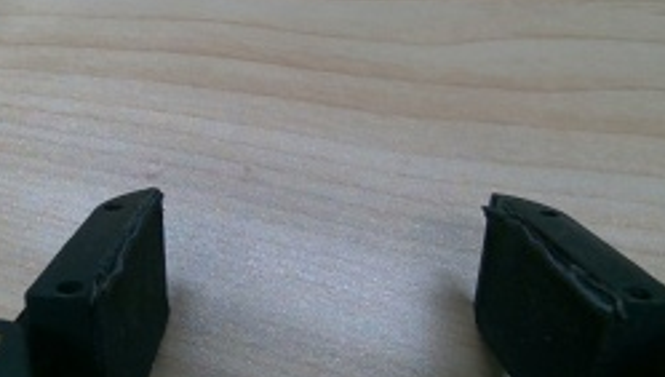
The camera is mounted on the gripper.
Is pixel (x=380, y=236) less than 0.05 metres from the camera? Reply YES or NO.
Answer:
NO.
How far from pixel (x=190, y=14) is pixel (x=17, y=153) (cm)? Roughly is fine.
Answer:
5 centimetres.
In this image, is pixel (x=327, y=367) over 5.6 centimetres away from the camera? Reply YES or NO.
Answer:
YES.
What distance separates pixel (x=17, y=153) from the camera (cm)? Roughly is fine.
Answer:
12 centimetres.
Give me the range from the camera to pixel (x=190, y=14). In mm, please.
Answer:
145 millimetres.
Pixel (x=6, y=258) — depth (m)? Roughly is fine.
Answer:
0.11 metres.
